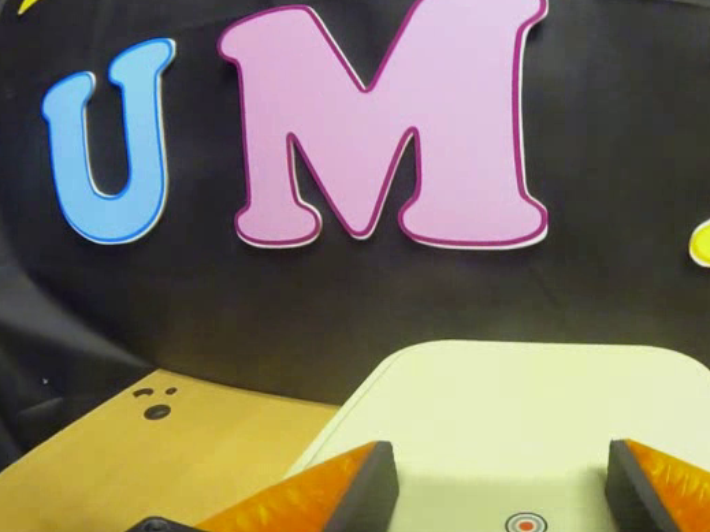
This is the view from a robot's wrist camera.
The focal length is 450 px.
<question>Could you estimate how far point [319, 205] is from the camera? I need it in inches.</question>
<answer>18.1</answer>
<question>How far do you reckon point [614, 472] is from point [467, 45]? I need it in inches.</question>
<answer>14.9</answer>
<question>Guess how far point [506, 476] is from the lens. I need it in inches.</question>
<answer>5.8</answer>
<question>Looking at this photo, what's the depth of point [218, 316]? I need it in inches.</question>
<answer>24.6</answer>
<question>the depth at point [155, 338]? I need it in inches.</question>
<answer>28.7</answer>
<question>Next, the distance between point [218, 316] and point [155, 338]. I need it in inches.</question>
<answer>8.2</answer>
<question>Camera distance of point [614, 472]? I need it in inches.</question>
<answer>4.5</answer>
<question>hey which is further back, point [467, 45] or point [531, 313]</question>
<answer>point [531, 313]</answer>
